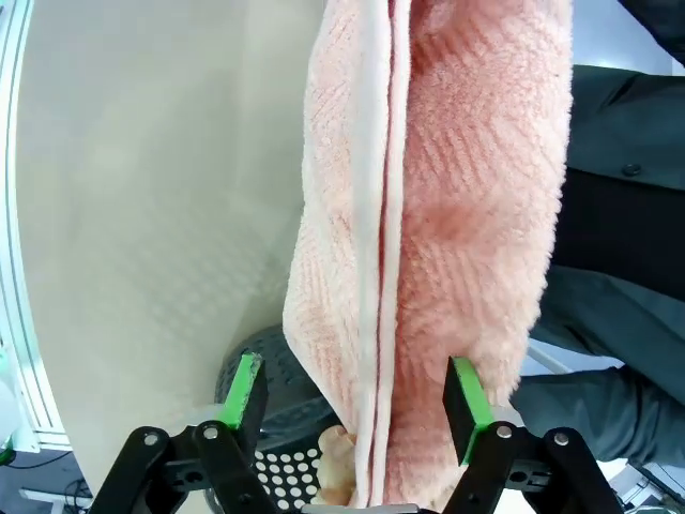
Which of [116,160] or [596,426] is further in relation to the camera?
[116,160]

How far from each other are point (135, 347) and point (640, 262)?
0.574 meters

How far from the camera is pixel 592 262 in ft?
1.122

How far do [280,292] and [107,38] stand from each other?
38.0cm

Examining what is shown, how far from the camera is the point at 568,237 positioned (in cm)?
36.6

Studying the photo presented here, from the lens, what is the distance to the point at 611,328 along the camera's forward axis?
0.328 metres

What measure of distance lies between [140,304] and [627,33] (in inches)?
111.72

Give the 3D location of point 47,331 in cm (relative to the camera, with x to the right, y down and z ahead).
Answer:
(-37.9, 8.7, 39.0)

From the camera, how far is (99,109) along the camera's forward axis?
13.84 inches

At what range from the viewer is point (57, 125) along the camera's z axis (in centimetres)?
33.8

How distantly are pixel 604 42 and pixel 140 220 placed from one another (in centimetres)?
245.0

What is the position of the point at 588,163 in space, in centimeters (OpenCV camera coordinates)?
(25.5, -10.5, 34.0)

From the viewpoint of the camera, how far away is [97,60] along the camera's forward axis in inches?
13.14

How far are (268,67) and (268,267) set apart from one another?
0.781 feet

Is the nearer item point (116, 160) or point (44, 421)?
point (116, 160)

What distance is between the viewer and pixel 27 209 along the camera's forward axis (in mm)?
348

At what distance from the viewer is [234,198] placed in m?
0.432

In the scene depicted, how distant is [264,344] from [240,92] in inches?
11.33

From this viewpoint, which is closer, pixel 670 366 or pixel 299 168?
pixel 670 366

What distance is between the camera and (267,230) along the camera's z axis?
45.5cm

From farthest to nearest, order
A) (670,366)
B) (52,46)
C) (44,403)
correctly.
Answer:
(44,403), (52,46), (670,366)

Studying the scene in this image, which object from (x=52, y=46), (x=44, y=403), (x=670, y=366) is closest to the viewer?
(x=670, y=366)

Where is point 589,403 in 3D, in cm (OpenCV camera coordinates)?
(25.3, 14.4, 32.7)
